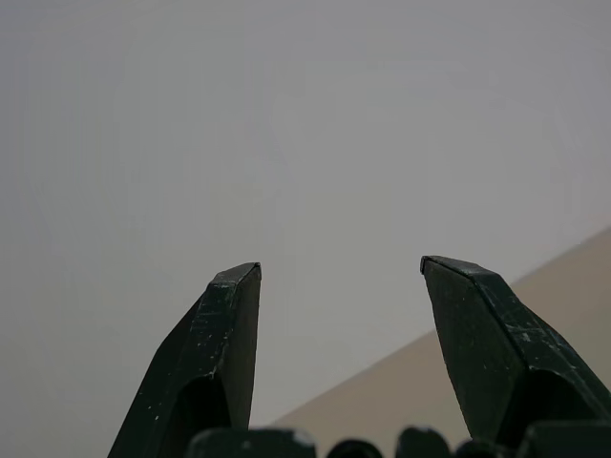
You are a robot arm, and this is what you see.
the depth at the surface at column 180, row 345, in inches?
roughly 2.5 inches
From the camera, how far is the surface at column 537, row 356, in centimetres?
roughly 6.1 centimetres
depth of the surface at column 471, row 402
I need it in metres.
roughly 0.077 metres
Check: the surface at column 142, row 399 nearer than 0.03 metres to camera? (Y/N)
N
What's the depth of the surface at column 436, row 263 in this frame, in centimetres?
roughly 9.8 centimetres
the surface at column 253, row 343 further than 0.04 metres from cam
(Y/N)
Y
